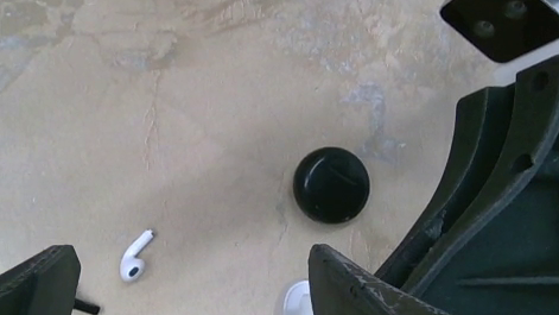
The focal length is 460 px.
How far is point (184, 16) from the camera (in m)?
0.301
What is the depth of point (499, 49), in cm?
20.9
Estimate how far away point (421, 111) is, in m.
0.325
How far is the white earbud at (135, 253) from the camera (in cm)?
27.4
